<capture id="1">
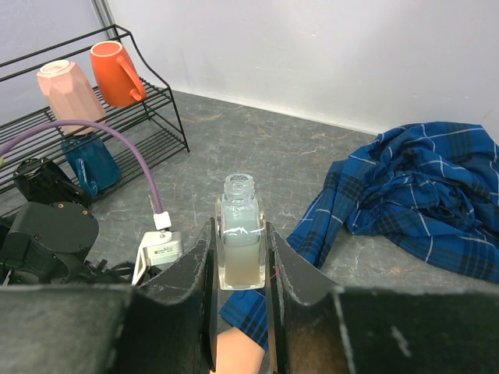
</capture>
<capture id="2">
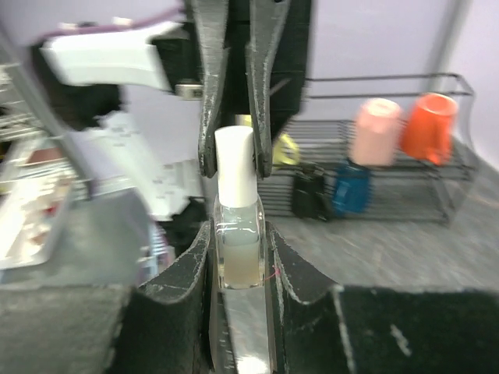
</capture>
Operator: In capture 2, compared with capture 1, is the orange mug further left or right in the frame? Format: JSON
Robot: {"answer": "right"}
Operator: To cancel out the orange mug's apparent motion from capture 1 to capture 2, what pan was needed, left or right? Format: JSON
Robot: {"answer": "right"}
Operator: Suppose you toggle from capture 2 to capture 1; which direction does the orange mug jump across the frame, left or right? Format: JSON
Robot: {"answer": "left"}
